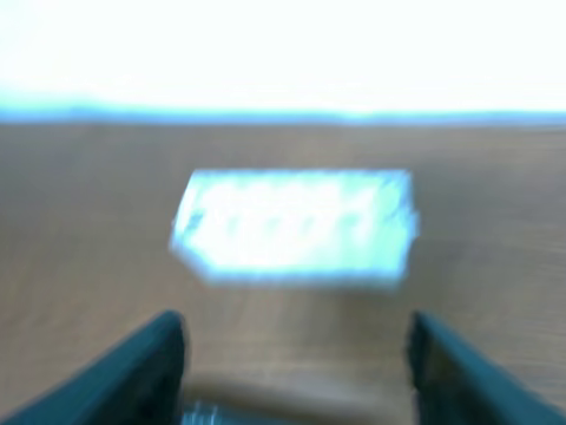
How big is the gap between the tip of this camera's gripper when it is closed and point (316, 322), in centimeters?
25.0

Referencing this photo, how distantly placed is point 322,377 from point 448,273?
5.64 inches

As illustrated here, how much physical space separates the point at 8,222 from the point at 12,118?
18.9 centimetres

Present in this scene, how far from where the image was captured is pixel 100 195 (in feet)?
1.514

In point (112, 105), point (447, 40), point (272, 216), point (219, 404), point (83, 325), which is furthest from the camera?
point (112, 105)

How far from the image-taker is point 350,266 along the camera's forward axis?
1.106 ft

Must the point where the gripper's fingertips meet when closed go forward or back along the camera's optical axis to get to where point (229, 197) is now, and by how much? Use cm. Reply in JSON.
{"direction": "forward", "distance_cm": 21.2}

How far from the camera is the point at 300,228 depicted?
0.953 feet

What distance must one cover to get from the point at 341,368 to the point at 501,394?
0.268m

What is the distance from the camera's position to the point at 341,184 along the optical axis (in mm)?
298

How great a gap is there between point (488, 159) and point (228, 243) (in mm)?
276

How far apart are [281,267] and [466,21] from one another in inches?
10.70

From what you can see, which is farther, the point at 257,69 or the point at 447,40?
the point at 257,69

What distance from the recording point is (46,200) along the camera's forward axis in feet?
1.554

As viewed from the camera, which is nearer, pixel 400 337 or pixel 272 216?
pixel 272 216

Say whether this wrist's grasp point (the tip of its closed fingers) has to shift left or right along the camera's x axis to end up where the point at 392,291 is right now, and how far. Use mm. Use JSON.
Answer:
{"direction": "right", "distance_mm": 94}

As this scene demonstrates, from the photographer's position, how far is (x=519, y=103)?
0.393 m

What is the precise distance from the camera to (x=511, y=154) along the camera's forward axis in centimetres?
38.6

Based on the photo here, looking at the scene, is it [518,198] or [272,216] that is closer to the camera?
[272,216]

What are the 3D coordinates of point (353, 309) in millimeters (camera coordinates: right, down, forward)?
(62, 86, 338)

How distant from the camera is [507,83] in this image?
37.5cm

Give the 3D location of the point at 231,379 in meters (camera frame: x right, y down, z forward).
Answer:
(-0.043, 0.142, 0.328)

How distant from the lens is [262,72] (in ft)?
1.379

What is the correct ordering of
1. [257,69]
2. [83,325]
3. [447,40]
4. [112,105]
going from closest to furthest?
[447,40]
[83,325]
[257,69]
[112,105]

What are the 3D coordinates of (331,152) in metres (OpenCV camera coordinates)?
(0.055, -0.066, 0.429)

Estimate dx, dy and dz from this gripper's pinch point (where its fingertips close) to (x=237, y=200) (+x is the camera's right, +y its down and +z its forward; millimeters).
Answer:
(-39, -41, 209)

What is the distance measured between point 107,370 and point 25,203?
19.38 inches
